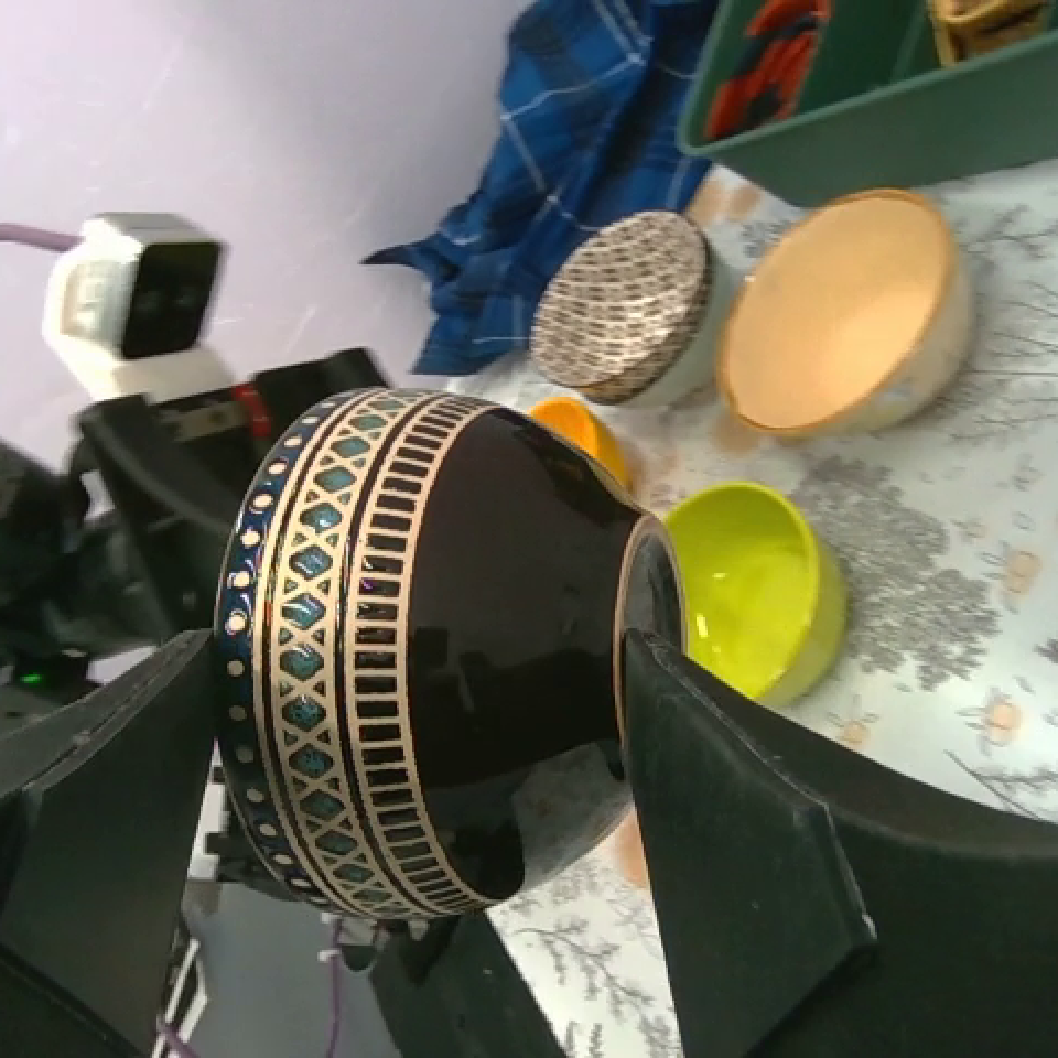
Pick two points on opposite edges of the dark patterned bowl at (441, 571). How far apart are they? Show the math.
Real size ≈ 9.1 cm
Edges: (350, 913), (513, 412)
Size in the image = √((513 - 350)² + (913 - 412)²) = 527 px
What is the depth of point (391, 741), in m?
0.127
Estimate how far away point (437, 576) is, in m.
0.130
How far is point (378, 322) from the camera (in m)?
0.811
